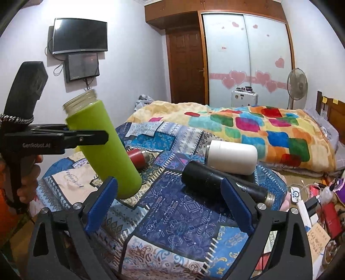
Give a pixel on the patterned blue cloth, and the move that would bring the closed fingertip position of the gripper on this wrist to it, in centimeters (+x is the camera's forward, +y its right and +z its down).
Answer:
(183, 215), offset (10.7, 2.8, 10.7)

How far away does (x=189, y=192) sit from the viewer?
294 millimetres

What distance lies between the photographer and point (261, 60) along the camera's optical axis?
134.6 centimetres

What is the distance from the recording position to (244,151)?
0.955 ft

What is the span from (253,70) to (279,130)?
1486 millimetres

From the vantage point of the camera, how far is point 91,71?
42.52 inches

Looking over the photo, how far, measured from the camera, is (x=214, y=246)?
0.166 meters

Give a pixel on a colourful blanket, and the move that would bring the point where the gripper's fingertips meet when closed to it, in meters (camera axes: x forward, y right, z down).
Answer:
[247,129], offset (0.534, 0.450, -0.116)

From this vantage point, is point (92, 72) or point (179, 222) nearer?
point (179, 222)

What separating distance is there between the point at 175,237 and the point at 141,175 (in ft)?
0.691

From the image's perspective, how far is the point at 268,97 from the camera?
1552 millimetres

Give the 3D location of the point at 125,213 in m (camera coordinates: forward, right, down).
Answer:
(0.244, -0.091, 0.150)

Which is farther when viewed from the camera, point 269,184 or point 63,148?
point 269,184

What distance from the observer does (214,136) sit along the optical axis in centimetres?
60.7

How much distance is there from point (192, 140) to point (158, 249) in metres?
0.510

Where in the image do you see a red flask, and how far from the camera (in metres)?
(138,156), 0.370 metres

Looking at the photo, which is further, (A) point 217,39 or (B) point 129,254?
(A) point 217,39

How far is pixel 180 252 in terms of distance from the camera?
162 mm

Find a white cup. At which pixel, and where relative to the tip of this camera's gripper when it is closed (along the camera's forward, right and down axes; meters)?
(232,156), offset (0.169, 0.153, -0.002)

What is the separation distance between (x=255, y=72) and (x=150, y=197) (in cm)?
216.6

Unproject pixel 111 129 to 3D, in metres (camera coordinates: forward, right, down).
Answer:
(0.167, -0.077, -0.018)

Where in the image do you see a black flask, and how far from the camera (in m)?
(215, 181), 0.241 m
